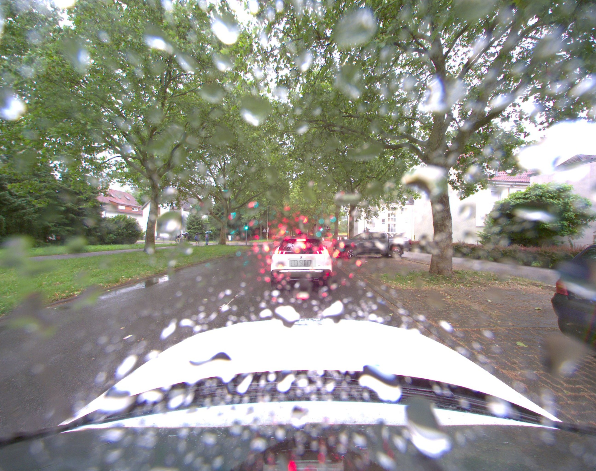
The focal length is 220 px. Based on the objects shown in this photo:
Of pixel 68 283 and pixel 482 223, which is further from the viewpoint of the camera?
pixel 482 223

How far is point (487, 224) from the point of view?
17.7m

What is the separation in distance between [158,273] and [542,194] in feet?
63.6

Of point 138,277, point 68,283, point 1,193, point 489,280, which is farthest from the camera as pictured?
point 1,193

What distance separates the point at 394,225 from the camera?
179 feet

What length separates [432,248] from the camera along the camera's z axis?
747 centimetres

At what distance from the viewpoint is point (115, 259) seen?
11.2m

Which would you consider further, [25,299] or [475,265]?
[475,265]

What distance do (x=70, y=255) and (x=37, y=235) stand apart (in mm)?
13440

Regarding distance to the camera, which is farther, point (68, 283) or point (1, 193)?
point (1, 193)

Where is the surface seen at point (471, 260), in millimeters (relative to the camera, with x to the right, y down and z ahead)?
(9746, 1504, 12822)

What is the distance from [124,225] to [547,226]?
39.9m

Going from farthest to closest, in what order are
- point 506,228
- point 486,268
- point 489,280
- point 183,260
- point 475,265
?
point 506,228 > point 183,260 > point 475,265 > point 486,268 > point 489,280

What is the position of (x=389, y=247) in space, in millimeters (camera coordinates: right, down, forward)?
(5939, 913, 15161)

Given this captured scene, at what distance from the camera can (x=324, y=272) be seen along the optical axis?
6090 millimetres

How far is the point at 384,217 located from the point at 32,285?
183 ft

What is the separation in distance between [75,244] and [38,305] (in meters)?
26.7

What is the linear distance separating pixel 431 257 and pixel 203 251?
16524 mm

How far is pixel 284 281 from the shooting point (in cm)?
605

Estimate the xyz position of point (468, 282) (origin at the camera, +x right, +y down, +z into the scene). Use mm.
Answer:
(4940, 1395, 6602)

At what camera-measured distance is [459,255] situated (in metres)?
15.6

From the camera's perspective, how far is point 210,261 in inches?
526

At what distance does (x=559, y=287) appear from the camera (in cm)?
317
